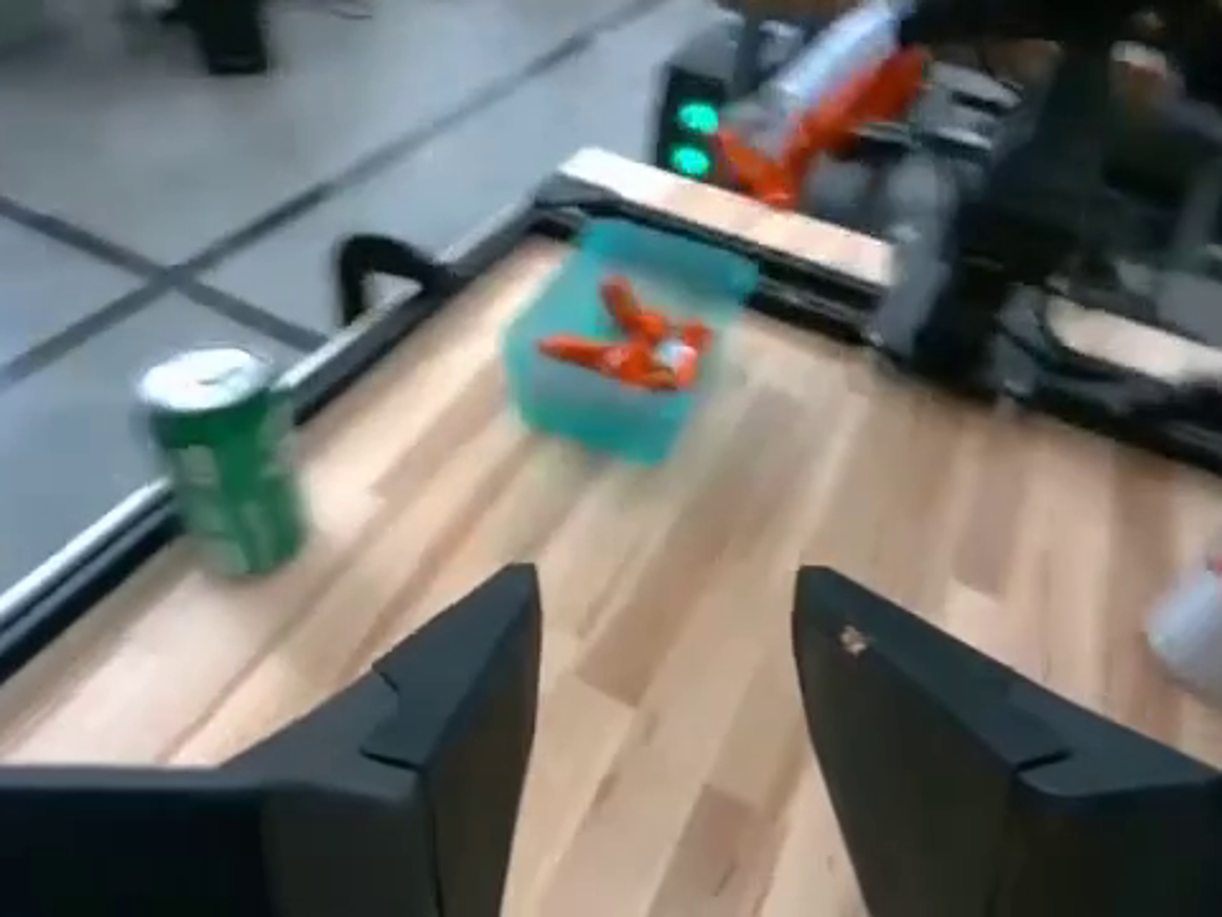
Comparing the real sizes of the small teal tray at x=693, y=281 and the green can at x=215, y=396, the larger is the small teal tray.
Judged by distance to the camera, the green can at x=215, y=396 versus the small teal tray at x=693, y=281 is closer.
The small teal tray at x=693, y=281, as compared with the green can at x=215, y=396, is found further to the right in the image.
